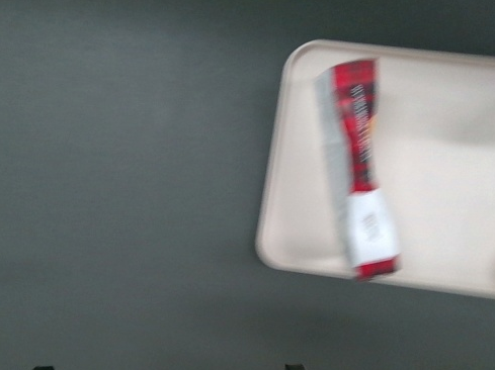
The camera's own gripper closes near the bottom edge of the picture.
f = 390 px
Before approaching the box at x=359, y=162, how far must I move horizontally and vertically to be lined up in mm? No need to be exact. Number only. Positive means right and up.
[+169, +92]
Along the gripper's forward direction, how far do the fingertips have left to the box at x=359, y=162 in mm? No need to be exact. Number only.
226
